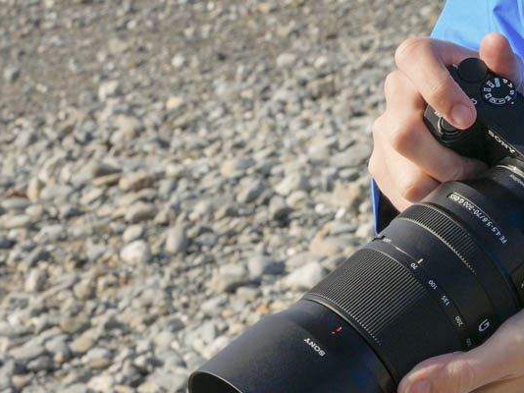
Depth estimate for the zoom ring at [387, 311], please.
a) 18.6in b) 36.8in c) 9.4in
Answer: b) 36.8in
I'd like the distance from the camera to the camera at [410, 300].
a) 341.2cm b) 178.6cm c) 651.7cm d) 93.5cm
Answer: d) 93.5cm
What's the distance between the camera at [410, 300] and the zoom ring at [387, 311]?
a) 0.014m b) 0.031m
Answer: a) 0.014m
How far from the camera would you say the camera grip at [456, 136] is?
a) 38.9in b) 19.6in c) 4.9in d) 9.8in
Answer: a) 38.9in
